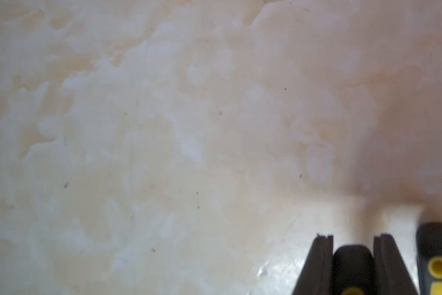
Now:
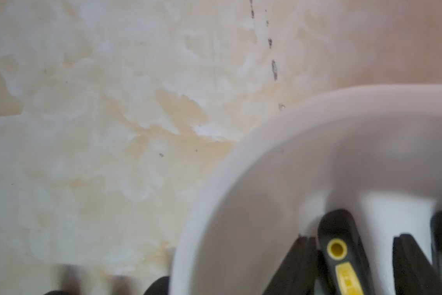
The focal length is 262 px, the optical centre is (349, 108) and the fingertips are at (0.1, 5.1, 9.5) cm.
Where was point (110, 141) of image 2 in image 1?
[430, 19]
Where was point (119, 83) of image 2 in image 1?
out of view
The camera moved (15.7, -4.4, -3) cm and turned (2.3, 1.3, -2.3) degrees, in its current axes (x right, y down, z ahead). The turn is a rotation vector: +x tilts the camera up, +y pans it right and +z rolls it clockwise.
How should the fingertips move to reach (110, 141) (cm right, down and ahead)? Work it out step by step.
In image 1: (430, 19)
Lens distortion: small
Without the rotation = (430, 19) rotated by (-2.3, -1.3, 2.3) degrees = (426, 34)
Parallax in x = 426 - 110 = 316 px
Pixels from centre = 426 - 349 = 77 px
Depth = (focal length * move right - pixels from centre * move ahead) / parallax = (262 * 15.7 - 77 * (-3)) / 316 = (4113.4 - (-231)) / 316 = 4344.4 / 316 = 13.7 cm
Right of the camera ~ -12.6 cm
Down from the camera ~ 1.6 cm
Offset = (right, down, depth) - fingertips = (-12.6, 1.6, 13.7) - (0.1, 5.1, 9.5) = (-12.7, -3.5, 4.2) cm
Is that point where the fingertips would close? no
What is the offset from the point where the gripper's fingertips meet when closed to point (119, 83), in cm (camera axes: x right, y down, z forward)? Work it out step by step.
In image 1: out of view, so can't triangulate
Depth by eye ~ 13.4 cm
Right of the camera = (x - centre x) * depth / focal length = (119 - 349) * 13.4 / 262 = -11.8 cm
Down from the camera = (y - centre y) * depth / focal length = (83 - 108) * 13.4 / 262 = -1.3 cm
Offset = (right, down, depth) - fingertips = (-11.8, -1.3, 13.4) - (0.1, 5.1, 9.5) = (-11.9, -6.4, 3.9) cm
Is that point where the fingertips would close? no
